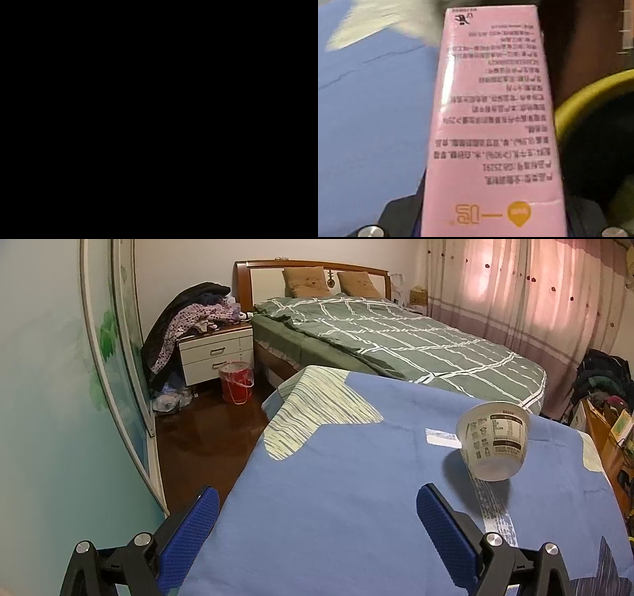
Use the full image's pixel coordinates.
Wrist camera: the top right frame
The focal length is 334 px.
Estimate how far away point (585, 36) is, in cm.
171.5
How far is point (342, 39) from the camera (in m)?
0.328
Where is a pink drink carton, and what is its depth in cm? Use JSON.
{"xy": [495, 169], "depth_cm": 9.3}
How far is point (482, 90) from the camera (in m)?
0.111
